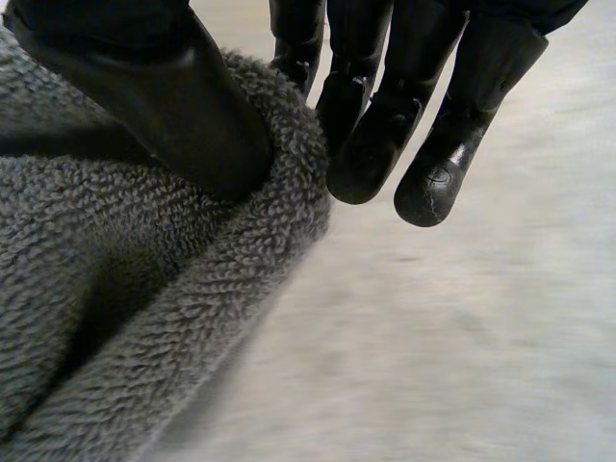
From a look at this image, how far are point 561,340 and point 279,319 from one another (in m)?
0.37

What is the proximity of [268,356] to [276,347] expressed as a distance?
16 mm

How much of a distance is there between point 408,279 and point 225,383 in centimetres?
27.9

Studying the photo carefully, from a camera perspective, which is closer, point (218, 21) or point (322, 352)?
point (322, 352)

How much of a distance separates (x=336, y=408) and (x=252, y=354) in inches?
4.95

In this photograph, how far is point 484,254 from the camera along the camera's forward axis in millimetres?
530

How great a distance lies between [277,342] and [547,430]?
1.143ft

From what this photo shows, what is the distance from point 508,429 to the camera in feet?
1.51

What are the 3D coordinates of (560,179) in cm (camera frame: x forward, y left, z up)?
(55.9, -38.1, 7.2)

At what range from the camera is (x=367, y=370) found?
1.600 feet

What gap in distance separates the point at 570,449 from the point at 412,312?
23.8cm

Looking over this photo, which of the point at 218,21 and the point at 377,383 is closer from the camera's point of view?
the point at 377,383

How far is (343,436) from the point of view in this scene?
0.46 m

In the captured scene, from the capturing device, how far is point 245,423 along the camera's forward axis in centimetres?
47.1

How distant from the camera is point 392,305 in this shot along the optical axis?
51.3 cm

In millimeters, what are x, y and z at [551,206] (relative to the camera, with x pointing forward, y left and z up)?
(547, -358, 31)

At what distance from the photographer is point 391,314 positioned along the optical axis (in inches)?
20.04

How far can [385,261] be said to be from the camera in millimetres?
532

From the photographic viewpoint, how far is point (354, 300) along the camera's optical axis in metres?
0.52

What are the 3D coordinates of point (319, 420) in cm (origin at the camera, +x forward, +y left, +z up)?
(47.1, -1.8, -24.0)

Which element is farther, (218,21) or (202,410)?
(218,21)
